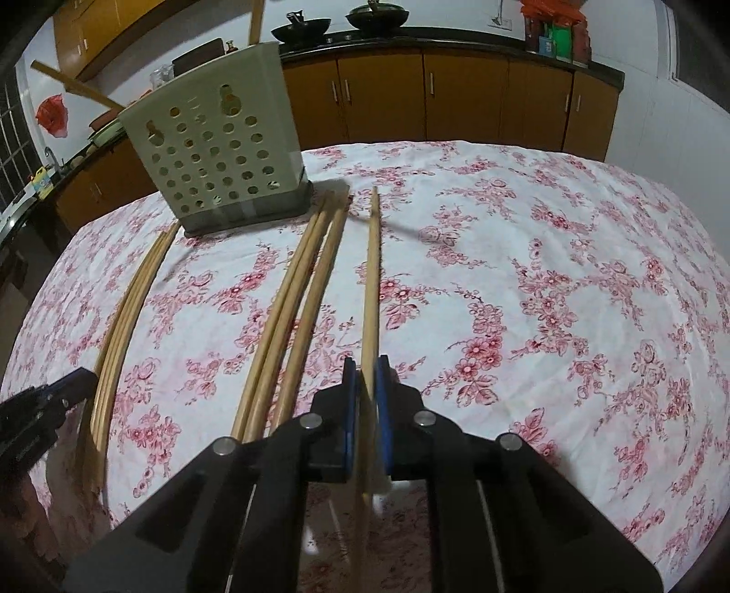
- distance the cloth at pixel (548, 274) to the single chopstick at pixel (372, 274) (cm): 11.8
- straight-line distance the point at (558, 220) to the point at (272, 297) (cm): 23.6
- viewer distance to the single chopstick at pixel (372, 274) (cm): 17.1
- the point at (383, 227) depth (from camera) (cm): 20.1
- the cloth at pixel (548, 274) depth from viewpoint (cm): 15.7
- camera range to the point at (304, 139) (cm): 122.6
